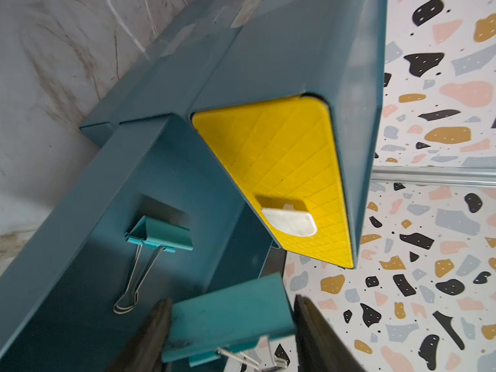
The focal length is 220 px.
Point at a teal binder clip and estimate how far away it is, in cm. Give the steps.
Pixel: (221, 321)
Edge pixels: (172, 316), (293, 323)
Apparent span = √((293 − 172)² + (323 − 316)²) = 121 px
Actual span ≈ 4.8 cm
Distance from the camera = focal length × actual span ÷ apparent span = 220 × 4.8 ÷ 121 = 8.7 cm
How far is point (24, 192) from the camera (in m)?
0.18
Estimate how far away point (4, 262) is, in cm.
17.4
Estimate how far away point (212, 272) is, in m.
0.26
